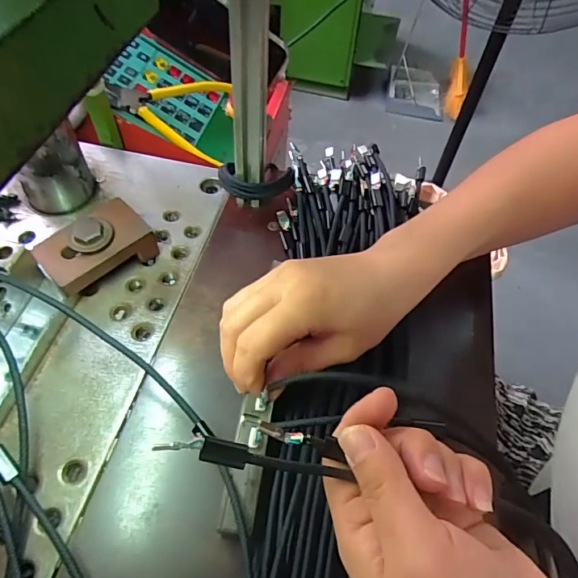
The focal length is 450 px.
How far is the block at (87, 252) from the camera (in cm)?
33.3
